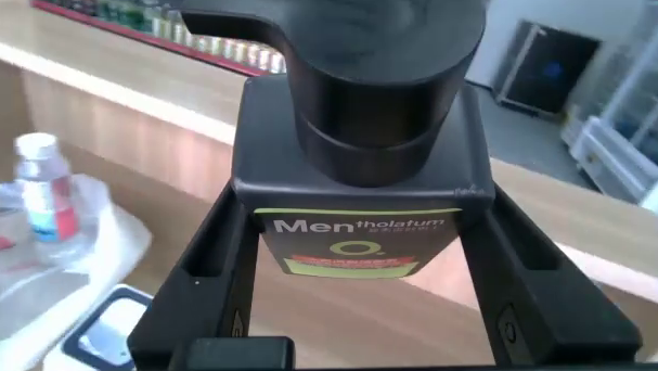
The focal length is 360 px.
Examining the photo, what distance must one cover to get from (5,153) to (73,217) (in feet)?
1.329

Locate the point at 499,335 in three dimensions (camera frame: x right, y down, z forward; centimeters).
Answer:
(4.1, 3.7, 8.6)

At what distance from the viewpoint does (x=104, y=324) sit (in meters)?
0.368

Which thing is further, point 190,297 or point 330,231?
point 330,231

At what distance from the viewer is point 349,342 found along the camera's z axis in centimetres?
47.8

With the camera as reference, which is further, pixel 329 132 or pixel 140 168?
pixel 140 168

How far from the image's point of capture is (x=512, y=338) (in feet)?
0.260

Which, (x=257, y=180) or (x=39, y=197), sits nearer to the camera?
(x=257, y=180)

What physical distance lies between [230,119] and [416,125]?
0.354 metres

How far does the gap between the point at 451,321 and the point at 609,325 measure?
1.713 feet

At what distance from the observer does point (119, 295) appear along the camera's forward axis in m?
0.399

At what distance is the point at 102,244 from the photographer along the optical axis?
454 mm

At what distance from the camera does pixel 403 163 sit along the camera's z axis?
0.244 feet

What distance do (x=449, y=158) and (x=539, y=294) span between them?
0.035 m

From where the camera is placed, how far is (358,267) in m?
0.133

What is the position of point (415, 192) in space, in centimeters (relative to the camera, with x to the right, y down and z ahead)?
(2.1, 0.2, 8.5)

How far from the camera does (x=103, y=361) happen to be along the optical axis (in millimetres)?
341
